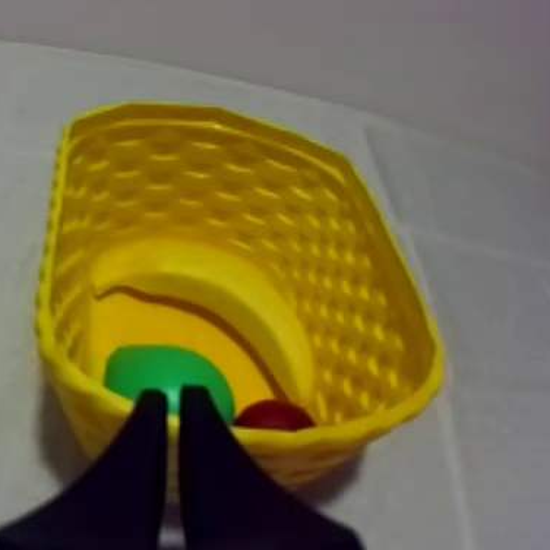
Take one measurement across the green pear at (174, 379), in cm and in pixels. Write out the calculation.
Actual size ≈ 6.6 cm
Endpoints: (105, 366), (232, 391)
Apparent size = sqrt((232 - 105)^2 + (391 - 366)^2) = 129 px
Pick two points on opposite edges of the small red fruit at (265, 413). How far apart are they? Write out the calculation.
Actual size ≈ 3.7 cm
Endpoints: (240, 412), (311, 417)
Apparent size = sqrt((311 - 240)^2 + (417 - 412)^2) = 71 px
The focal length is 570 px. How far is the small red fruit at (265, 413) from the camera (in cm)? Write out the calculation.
Depth = focal length * actual size / apparent size = 570 * 3.7 / 71 = 29.7 cm
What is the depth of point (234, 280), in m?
0.369
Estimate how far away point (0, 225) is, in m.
0.376
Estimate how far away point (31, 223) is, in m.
0.384
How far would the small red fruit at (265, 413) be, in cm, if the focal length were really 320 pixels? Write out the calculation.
Depth = focal length * actual size / apparent size = 320 * 3.7 / 71 = 16.7 cm
